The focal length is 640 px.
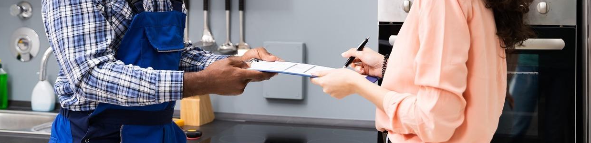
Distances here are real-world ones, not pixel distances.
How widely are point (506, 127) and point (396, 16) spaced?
0.46 meters

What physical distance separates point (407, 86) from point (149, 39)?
591 millimetres

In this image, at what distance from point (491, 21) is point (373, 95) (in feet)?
0.80

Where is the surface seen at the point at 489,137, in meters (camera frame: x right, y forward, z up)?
(0.35, 1.17, -0.12)

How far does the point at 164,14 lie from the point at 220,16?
1038 mm

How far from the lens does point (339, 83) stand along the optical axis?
4.07 ft

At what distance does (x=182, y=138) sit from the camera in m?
1.65

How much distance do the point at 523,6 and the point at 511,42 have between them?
7 centimetres

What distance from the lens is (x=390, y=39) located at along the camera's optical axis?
186 cm

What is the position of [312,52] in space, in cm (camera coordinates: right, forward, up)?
(6, 246, 8)

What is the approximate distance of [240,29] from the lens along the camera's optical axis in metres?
2.47

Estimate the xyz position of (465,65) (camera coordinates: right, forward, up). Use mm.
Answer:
(287, 1081, 10)

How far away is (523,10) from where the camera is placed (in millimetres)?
1161

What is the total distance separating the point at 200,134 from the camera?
2.17m

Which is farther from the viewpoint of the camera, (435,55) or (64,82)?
(64,82)

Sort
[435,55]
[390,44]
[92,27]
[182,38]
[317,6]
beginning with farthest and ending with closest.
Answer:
[317,6], [390,44], [182,38], [92,27], [435,55]

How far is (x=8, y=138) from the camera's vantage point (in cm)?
210

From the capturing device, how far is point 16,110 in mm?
2647

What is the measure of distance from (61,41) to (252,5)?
4.06 feet

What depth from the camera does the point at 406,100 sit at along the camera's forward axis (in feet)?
3.66

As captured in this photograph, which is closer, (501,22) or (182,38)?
(501,22)

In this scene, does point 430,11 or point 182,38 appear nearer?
point 430,11

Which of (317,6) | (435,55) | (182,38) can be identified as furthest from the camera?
(317,6)
